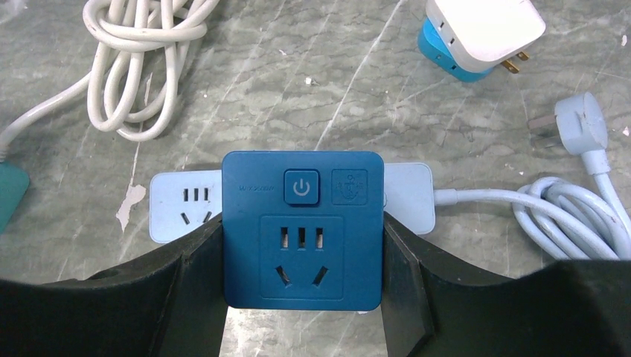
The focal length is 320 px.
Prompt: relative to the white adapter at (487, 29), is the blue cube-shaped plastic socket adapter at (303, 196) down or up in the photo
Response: down

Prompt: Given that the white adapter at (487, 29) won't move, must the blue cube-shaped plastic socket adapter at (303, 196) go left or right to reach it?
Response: right

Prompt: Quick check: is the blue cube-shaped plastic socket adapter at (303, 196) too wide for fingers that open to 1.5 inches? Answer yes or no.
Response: yes

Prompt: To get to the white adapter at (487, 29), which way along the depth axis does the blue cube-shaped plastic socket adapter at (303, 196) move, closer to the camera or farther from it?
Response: farther

